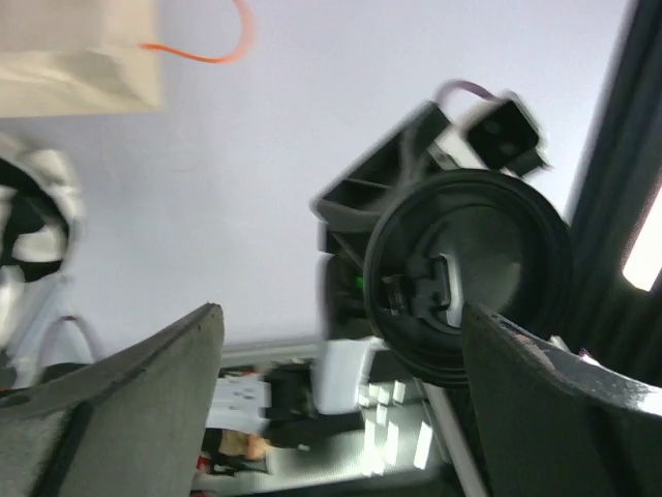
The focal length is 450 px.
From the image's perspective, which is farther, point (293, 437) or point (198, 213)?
point (198, 213)

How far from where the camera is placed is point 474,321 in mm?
121

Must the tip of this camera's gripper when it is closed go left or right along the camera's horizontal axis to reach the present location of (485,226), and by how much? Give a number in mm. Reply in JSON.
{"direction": "right", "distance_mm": 63}

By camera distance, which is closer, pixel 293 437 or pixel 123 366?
pixel 123 366

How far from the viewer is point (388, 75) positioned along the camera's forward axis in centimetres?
67.2

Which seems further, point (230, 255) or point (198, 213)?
point (230, 255)

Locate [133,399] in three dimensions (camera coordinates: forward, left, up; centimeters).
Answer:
(8.1, 3.5, -2.7)

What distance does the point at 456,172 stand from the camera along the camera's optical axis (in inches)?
6.97

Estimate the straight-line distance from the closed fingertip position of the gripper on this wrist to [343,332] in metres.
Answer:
0.266

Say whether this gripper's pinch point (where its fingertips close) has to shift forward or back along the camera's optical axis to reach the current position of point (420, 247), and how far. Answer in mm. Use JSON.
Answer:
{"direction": "forward", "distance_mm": 39}

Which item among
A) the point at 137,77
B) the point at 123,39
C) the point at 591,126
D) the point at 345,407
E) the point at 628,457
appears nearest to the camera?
the point at 628,457

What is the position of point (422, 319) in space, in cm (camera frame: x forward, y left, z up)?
(19.3, -4.0, -3.1)

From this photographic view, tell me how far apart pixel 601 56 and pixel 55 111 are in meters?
0.769

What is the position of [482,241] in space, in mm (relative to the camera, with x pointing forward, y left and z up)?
(189, -65, 3)

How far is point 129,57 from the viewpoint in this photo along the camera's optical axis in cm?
35.8

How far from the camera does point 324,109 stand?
2.258 feet

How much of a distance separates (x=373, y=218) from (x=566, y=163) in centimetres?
73.9

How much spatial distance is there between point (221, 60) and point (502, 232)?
0.547 meters

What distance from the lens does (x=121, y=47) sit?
0.340m

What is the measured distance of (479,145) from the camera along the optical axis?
12.31 inches

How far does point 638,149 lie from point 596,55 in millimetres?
1423

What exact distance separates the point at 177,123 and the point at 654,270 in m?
2.263

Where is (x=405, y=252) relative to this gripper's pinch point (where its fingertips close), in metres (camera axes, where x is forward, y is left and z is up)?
(0.040, -0.029, 0.018)

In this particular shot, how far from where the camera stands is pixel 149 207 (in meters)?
0.736

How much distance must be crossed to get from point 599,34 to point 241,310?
77.9 centimetres

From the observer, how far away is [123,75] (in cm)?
34.3

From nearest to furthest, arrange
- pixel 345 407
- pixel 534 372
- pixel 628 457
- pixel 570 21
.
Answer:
pixel 628 457
pixel 534 372
pixel 345 407
pixel 570 21
